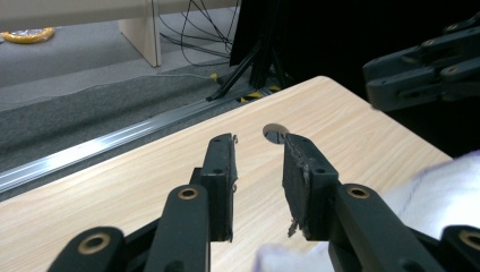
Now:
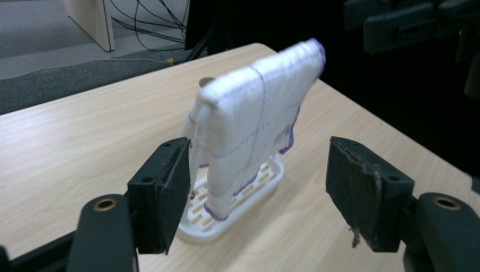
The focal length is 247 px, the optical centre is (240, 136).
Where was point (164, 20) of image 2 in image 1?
[208, 34]
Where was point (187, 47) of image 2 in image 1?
[232, 63]
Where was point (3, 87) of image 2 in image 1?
[63, 103]
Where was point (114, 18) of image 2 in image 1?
[162, 34]
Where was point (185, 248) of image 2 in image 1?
out of view
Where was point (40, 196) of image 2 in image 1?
out of view
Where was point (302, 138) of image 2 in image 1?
hidden
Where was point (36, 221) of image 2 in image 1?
out of view
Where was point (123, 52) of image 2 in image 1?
[169, 68]
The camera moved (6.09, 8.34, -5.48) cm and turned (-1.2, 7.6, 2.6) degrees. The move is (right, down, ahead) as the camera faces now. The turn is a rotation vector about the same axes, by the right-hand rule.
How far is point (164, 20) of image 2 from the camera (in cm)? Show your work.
Same point in image 1: (208, 34)
Lens distortion: small
With the camera's turn undone = (208, 34) rotated by (1.2, -7.6, -2.6) degrees = (169, 27)
Disparity in y = 27 − 20 = 7 px, too small to triangulate
Estimated depth ≈ 195.0 cm
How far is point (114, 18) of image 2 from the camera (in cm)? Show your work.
Same point in image 1: (162, 34)
Lens distortion: small
With the camera's turn undone = (162, 34) rotated by (1.2, -7.6, -2.6) degrees = (118, 27)
Disparity in y = 27 − 18 = 9 px, too small to triangulate
Estimated depth ≈ 179.0 cm
